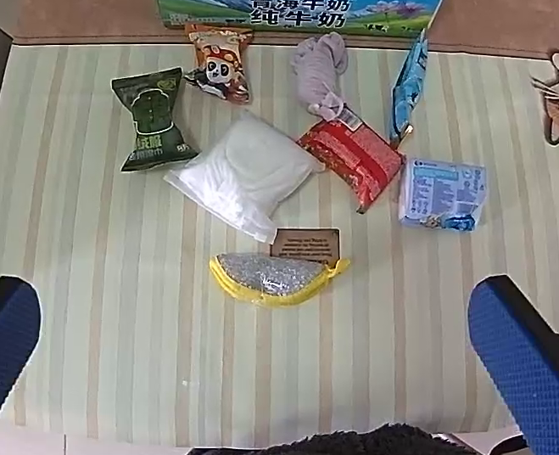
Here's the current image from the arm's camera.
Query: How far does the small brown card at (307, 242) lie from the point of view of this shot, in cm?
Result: Maybe 57.1 cm.
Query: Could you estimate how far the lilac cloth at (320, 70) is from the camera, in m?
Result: 0.578 m, roughly.
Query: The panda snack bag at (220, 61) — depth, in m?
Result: The camera is 0.575 m from the panda snack bag at (220, 61).
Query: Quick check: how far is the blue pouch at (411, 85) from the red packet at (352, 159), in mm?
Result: 130 mm or so.
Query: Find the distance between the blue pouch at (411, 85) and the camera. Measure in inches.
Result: Looks like 23.4 in.
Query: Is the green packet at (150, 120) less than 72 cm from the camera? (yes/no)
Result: yes
